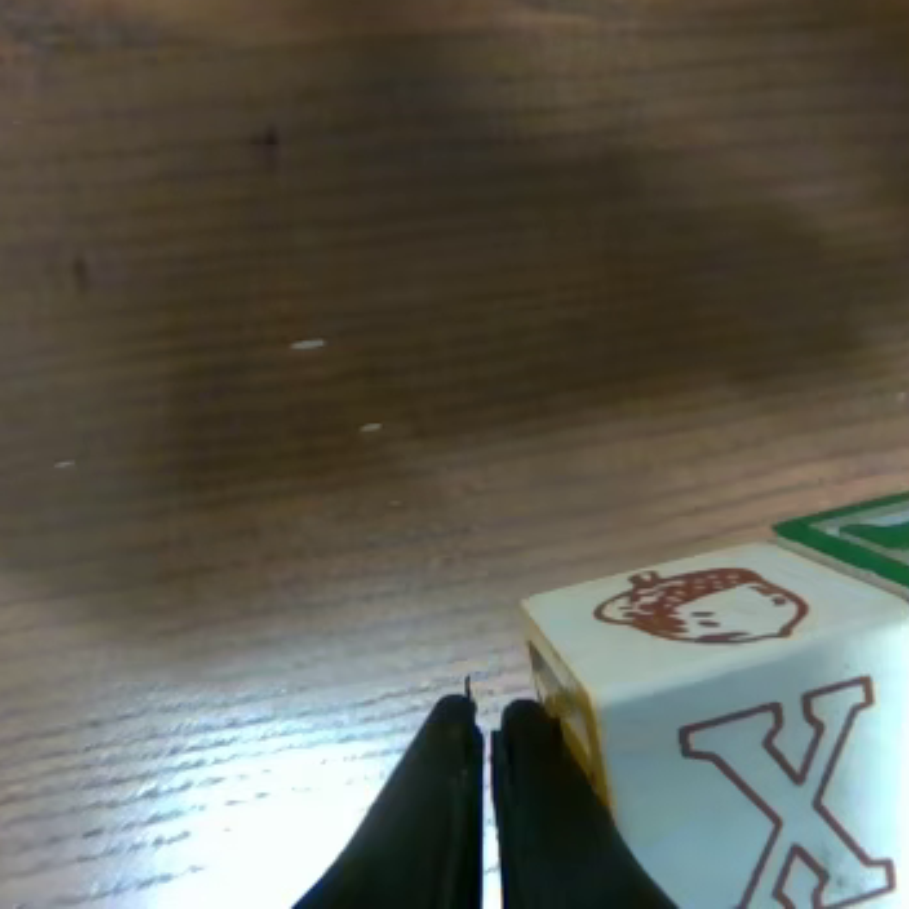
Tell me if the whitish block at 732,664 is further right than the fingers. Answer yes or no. yes
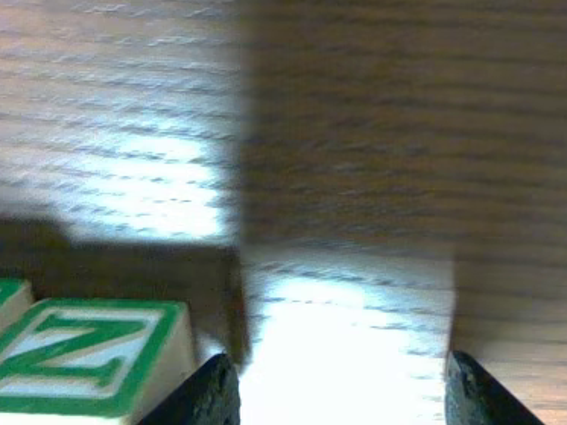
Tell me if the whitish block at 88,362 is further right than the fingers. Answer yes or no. no
